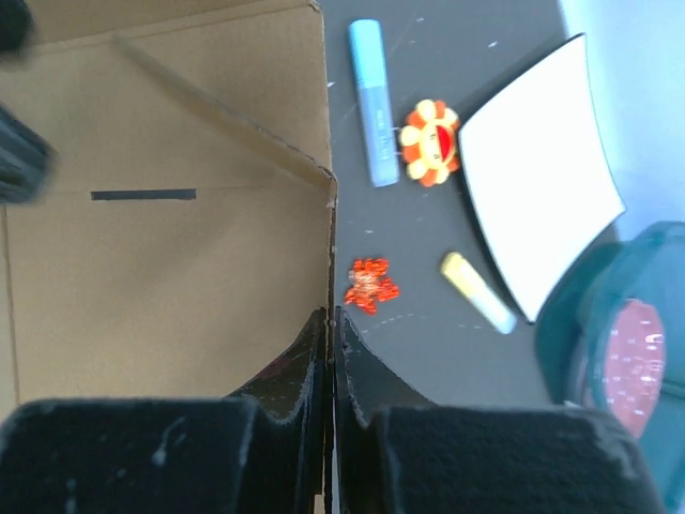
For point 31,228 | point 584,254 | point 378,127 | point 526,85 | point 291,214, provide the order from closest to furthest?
point 291,214 < point 31,228 < point 378,127 < point 526,85 < point 584,254

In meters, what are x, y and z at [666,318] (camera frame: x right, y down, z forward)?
(0.437, 0.078, 0.559)

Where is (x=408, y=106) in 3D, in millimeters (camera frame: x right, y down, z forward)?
(54, -126, 341)

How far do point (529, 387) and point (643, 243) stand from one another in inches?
7.67

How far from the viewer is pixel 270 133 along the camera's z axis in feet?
0.501

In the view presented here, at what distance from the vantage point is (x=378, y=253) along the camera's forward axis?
1.114 feet

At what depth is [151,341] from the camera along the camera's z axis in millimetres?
185

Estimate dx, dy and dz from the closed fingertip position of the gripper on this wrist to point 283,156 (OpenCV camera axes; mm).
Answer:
(-19, -59, 8)

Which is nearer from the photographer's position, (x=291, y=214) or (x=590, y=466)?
(x=590, y=466)

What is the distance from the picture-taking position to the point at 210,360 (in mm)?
179

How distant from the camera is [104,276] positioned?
18.8 centimetres

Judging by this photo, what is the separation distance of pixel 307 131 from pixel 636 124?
0.489m

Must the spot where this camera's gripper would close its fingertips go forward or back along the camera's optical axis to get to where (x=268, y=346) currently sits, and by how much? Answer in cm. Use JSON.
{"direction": "forward", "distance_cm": 2.1}

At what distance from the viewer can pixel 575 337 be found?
1.503 feet

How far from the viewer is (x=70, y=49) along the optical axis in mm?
185

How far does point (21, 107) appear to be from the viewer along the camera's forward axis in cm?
19.3

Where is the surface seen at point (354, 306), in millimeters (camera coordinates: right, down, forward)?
(10, 36, 332)

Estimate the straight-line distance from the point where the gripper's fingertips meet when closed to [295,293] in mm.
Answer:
22

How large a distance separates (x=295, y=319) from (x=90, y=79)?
0.139m

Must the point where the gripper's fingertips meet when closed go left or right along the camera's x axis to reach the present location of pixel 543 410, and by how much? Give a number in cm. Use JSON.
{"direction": "right", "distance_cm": 2.0}

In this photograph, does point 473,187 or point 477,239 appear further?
point 477,239

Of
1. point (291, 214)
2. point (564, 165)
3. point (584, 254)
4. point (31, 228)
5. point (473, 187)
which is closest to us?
point (291, 214)

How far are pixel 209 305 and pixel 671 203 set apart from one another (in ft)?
1.844

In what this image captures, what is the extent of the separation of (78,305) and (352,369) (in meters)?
0.163

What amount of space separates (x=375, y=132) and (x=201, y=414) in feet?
0.987

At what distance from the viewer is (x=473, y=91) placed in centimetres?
37.8

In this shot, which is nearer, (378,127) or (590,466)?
(590,466)
